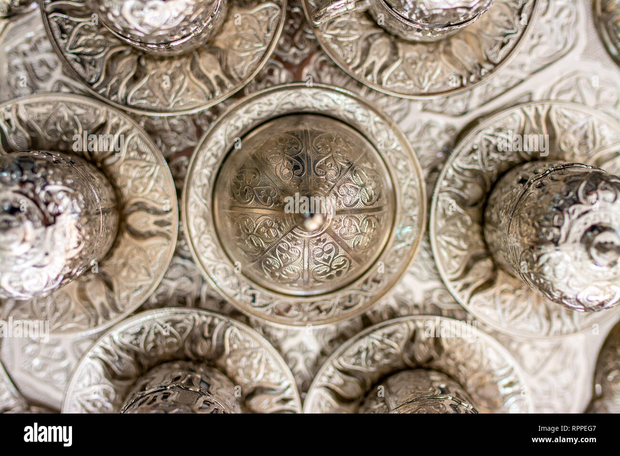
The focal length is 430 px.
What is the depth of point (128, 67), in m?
0.214
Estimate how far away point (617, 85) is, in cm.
22.7
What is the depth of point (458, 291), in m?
0.227
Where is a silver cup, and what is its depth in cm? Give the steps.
Location: (183, 391)
Edges: (130, 391), (235, 389)
Size in the image = sqrt((235 - 130)^2 + (391 - 389)^2) = 105 px
Real size: about 4.9 cm
Depth = focal length * real size / size in the image = 430 * 4.9 / 105 = 20.1 cm
